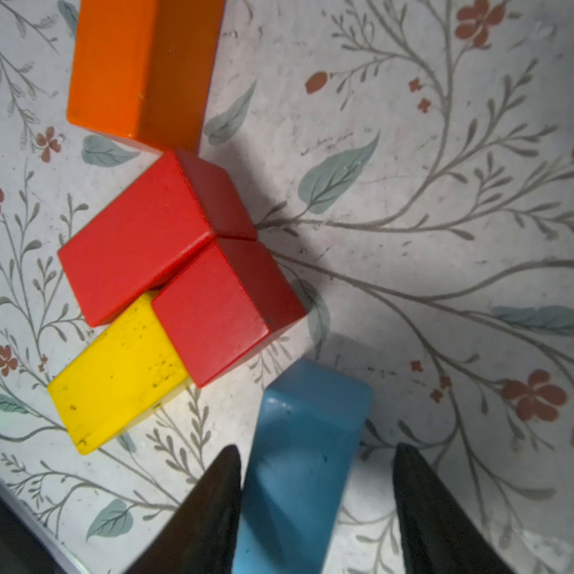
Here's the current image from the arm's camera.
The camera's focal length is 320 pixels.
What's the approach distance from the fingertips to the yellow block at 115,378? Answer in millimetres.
around 17 mm
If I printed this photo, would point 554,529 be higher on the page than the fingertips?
no
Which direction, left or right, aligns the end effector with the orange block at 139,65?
left
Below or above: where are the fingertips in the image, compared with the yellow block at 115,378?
below
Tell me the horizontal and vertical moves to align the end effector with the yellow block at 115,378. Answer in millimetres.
left: 67 mm, up: 15 mm
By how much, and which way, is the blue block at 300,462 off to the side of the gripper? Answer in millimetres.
left: 6 mm
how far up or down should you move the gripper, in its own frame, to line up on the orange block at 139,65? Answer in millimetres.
up: 98 mm
